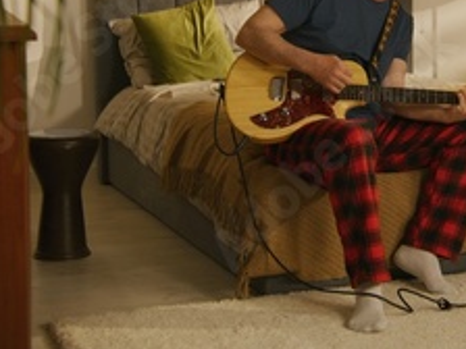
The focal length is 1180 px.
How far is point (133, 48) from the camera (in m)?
5.086
